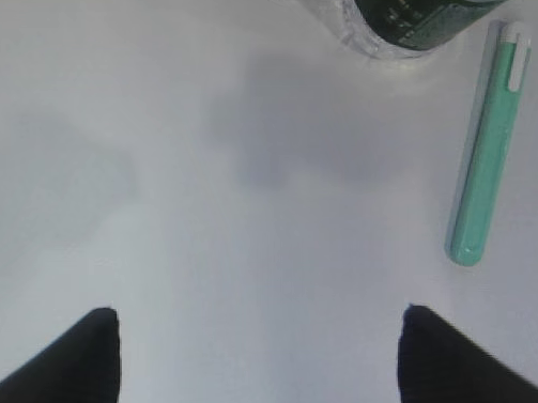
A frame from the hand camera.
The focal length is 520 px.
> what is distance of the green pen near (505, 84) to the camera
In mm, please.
269 mm
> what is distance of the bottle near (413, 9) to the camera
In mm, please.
209 mm
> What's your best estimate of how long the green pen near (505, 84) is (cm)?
12.7 cm
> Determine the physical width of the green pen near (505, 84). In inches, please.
0.6 in
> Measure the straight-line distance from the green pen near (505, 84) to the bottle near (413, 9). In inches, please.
3.5 in
